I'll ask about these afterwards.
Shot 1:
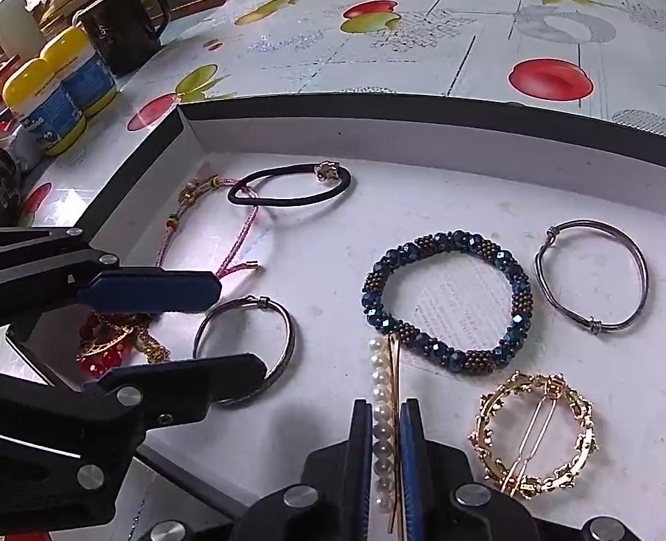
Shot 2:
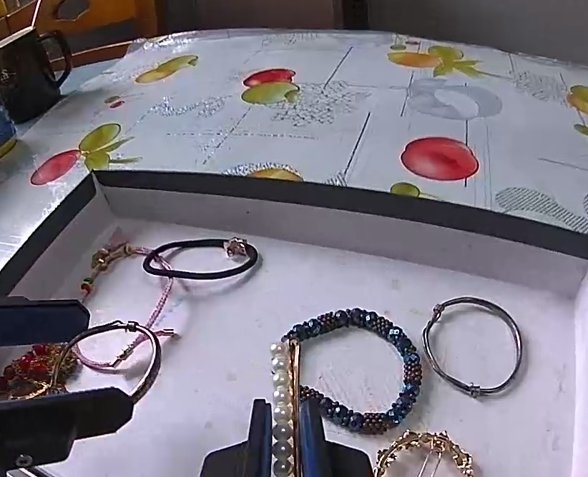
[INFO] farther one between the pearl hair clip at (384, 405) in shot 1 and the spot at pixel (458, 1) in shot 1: The spot at pixel (458, 1) in shot 1.
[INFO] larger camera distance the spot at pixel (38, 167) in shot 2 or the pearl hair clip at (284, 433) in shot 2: The spot at pixel (38, 167) in shot 2.
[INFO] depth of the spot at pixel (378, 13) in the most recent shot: 121 cm.
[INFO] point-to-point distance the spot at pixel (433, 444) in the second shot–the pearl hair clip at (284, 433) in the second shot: 6 cm.
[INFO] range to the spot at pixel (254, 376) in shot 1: 14 cm.
